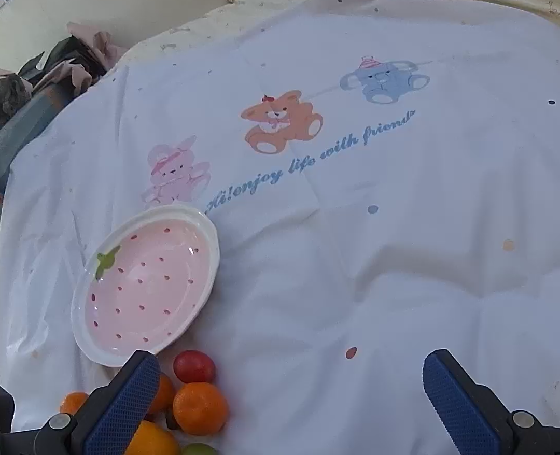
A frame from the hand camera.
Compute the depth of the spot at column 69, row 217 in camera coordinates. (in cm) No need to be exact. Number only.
45
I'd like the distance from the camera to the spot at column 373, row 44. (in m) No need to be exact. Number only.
0.49
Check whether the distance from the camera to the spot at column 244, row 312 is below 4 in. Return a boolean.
false
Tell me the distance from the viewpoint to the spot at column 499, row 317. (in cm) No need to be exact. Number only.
19
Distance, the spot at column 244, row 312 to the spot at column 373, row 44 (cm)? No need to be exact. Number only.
50
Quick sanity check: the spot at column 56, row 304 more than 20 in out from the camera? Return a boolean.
false
